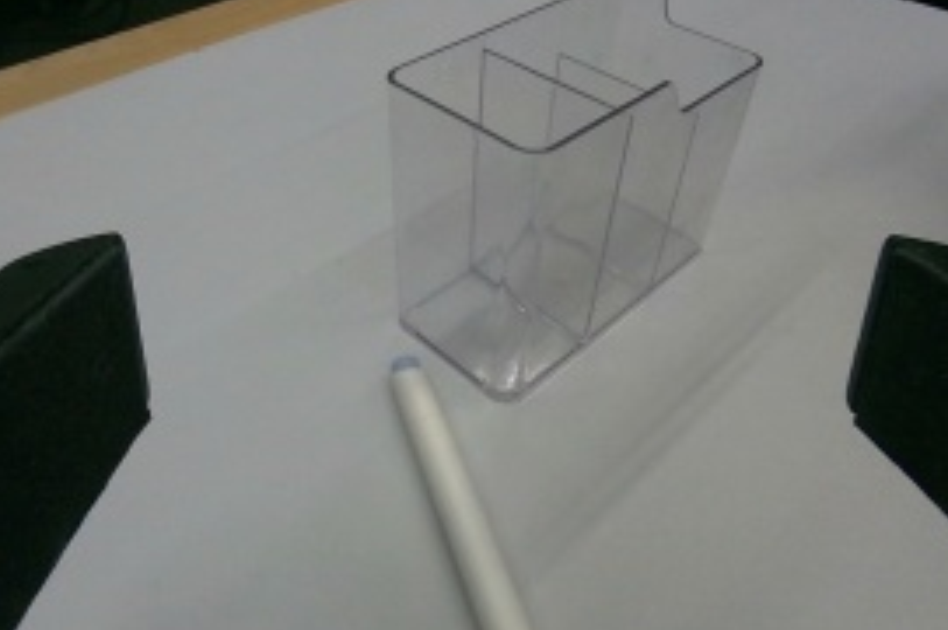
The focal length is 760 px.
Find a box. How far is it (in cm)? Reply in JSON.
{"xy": [575, 176], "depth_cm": 21.4}
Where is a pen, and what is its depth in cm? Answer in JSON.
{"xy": [470, 540], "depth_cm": 21.8}
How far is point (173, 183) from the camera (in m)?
0.367
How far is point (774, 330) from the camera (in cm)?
29.3
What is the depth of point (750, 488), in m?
0.243
